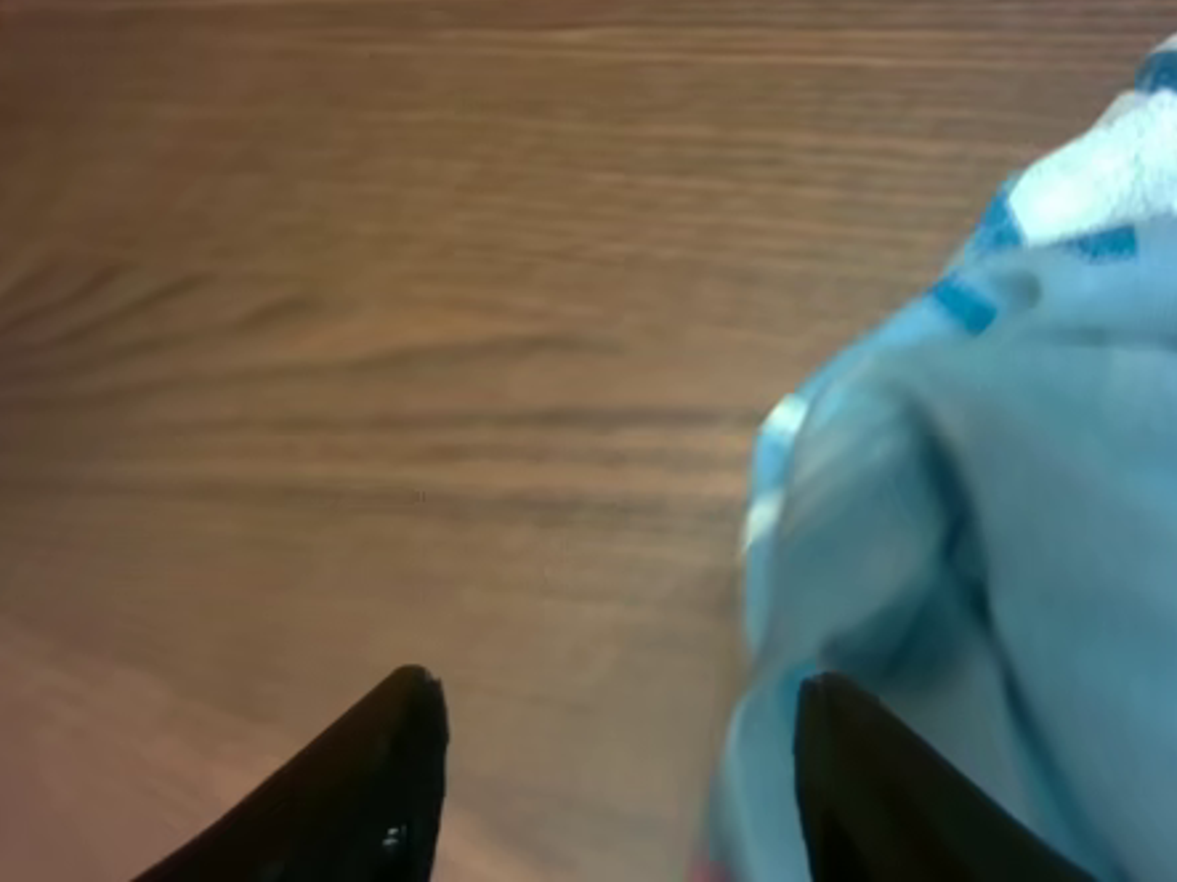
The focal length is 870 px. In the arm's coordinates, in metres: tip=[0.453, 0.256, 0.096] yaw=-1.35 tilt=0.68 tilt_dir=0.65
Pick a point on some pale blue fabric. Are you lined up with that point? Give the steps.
Pale blue fabric: pixel (1111, 514)
Spot straight below the gripper: (767, 637)
Error right in the picture ≈ 0.059 m
Error up in the picture ≈ 0.024 m
Picture right, in the arm's axes = (cos(yaw), sin(yaw)) = (cos(-1.35), sin(-1.35)) = (0.219, -0.976)
Picture up, in the arm's axes = (-sin(yaw), cos(yaw)) = (0.976, 0.219)
Move = error right · picture right + error up · picture up = 0.059 · (0.219, -0.976) + 0.024 · (0.976, 0.219) = (0.036, -0.052) m
Goal = tip + move = (0.453, 0.256) + (0.036, -0.052) = (0.489, 0.204) m
Length of the move = √(0.036² + (-0.052)²) = 0.063 m
Lined up (within 0.02 m)? 0.063 ≥ 0.02, so no
